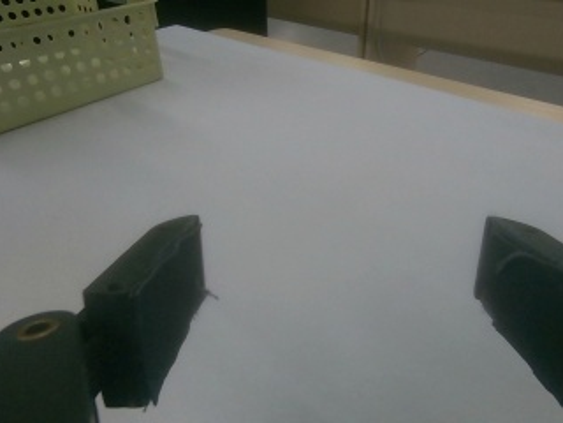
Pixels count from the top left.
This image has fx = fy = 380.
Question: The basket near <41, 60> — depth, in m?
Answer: roughly 0.36 meters

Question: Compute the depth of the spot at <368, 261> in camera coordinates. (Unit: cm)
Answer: roughly 22 centimeters

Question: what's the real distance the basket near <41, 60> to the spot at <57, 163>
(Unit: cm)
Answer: roughly 11 centimeters

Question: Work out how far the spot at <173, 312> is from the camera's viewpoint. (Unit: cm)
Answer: roughly 8 centimeters

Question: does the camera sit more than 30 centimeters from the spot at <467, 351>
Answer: no

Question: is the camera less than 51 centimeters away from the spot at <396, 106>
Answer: yes

